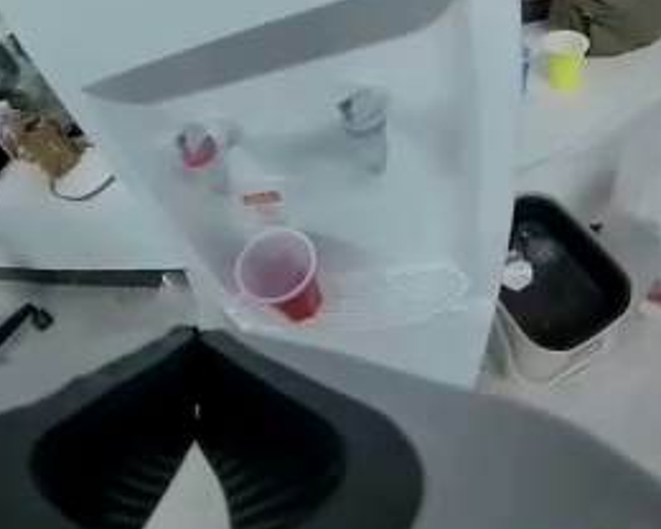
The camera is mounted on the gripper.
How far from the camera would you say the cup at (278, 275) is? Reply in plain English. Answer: Its depth is about 37.2 cm.
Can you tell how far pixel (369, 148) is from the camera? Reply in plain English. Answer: Roughly 22.9 cm from the viewpoint.
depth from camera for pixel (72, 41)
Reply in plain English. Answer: It's roughly 17.0 cm from the lens.
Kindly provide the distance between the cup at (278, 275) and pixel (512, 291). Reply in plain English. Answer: It comes to 48.8 cm.
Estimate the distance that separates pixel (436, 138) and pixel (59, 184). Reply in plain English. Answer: I'd say 94.2 cm.
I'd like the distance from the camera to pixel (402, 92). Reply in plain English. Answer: Somewhere near 23.6 cm.
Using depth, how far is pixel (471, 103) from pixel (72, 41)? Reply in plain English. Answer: Somewhere around 25.2 cm.
